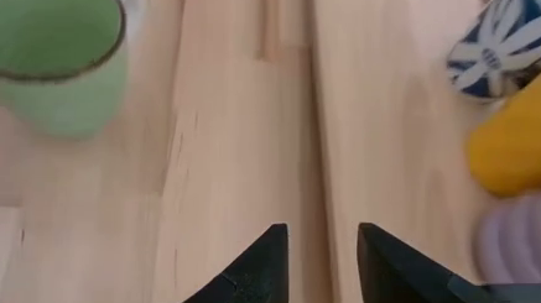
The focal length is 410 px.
[request] Would turning the camera to the left make the green mug drift toward the edge of the frame?
[reply] No.
[request] When laying out callouts, which side of the green mug, left or right, is farther from the gripper?
[reply] Left.
